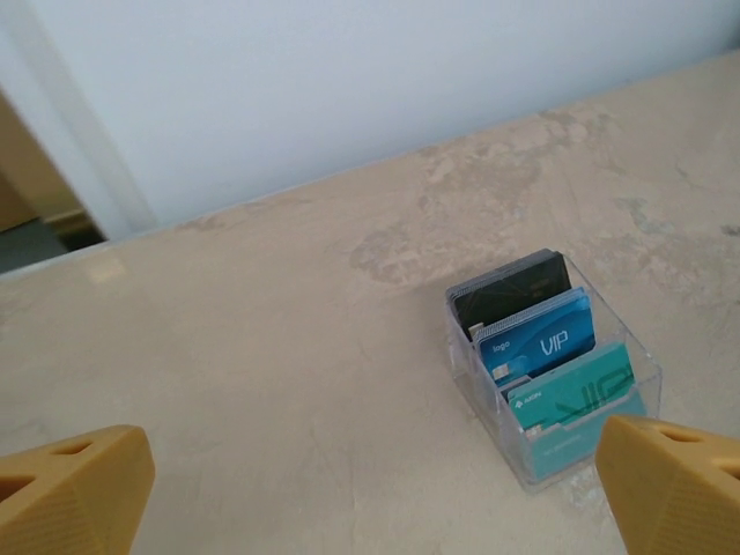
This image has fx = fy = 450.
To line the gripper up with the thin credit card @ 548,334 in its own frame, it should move 119 mm to the right and 95 mm down.
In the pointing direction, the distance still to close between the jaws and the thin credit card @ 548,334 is 182 mm.
